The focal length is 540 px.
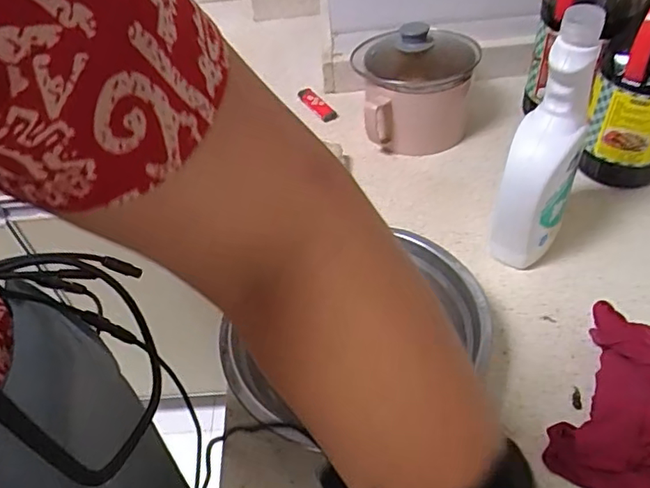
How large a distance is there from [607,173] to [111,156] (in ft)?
2.119

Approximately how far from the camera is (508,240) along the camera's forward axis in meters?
0.549

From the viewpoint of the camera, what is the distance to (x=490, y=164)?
2.306 ft

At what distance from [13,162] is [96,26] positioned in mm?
43

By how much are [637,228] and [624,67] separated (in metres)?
0.179

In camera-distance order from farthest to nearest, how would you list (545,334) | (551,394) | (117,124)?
(545,334) → (551,394) → (117,124)

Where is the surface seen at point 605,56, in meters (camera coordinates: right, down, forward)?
(0.331, -0.221, 0.638)

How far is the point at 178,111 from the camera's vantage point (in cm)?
16.5

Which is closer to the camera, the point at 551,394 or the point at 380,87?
the point at 551,394

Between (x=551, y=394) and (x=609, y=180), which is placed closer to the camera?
(x=551, y=394)

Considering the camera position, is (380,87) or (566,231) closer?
(566,231)

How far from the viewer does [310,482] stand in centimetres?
43.1

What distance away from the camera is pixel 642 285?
553 mm

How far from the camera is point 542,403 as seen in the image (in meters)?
0.463

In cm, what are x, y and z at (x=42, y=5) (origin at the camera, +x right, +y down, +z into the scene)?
(-6.6, -5.6, 12.7)

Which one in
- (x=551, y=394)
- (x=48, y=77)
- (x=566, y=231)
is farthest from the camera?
(x=566, y=231)

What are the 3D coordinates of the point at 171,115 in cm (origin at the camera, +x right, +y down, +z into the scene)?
(-4.6, -3.9, 16.3)

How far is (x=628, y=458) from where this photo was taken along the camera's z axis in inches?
16.00

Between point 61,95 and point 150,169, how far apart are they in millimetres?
34

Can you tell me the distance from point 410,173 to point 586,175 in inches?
8.39

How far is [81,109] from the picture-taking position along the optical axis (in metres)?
0.148

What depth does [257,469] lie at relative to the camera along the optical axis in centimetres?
44.0
